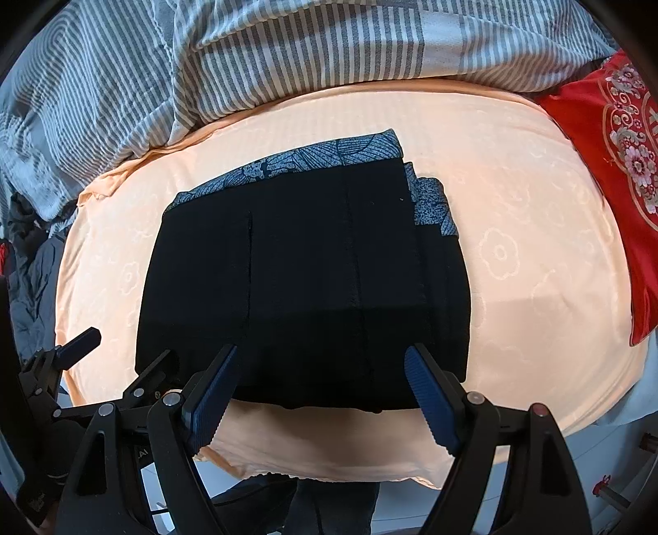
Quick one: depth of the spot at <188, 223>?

Depth: 20.5 cm.

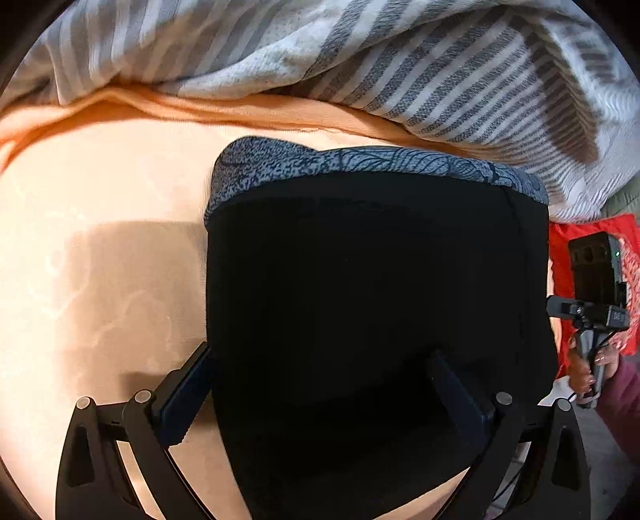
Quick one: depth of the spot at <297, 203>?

Depth: 10.6 cm.

